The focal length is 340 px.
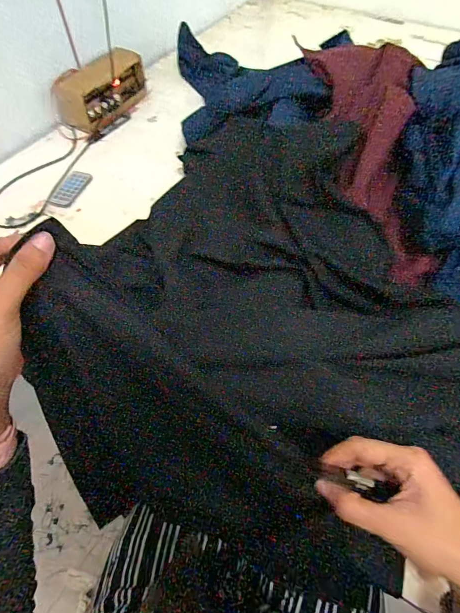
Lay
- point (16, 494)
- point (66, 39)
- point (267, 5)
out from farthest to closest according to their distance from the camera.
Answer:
point (267, 5), point (66, 39), point (16, 494)

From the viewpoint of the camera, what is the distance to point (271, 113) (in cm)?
53.2

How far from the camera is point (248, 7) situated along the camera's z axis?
1.00 meters

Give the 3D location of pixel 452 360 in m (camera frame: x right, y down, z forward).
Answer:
(0.273, 0.068, 0.435)

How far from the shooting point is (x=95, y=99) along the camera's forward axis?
25.71 inches

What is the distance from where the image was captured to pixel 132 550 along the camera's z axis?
0.43 m

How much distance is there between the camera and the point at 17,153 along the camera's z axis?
2.098ft

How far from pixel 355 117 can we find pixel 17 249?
0.47 meters

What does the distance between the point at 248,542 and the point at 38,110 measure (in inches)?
31.69

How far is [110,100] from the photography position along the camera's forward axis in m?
0.68

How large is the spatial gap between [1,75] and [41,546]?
110.4cm

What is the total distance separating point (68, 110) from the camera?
0.67 metres

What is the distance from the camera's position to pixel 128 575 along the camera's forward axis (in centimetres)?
41.4

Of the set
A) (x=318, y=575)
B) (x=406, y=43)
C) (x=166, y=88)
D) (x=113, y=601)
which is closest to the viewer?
(x=113, y=601)

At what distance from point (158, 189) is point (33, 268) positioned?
412 millimetres

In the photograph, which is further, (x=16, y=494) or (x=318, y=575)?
(x=318, y=575)

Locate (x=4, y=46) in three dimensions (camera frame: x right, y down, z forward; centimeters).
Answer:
(-35.6, -40.9, 53.1)

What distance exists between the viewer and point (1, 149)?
24.24 inches

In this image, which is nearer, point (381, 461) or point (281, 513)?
point (381, 461)

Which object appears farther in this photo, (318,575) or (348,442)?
(318,575)

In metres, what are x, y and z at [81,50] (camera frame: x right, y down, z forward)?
(-0.290, -0.497, 0.663)

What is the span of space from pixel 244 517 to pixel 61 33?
2.837ft

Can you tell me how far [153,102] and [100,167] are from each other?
238 millimetres
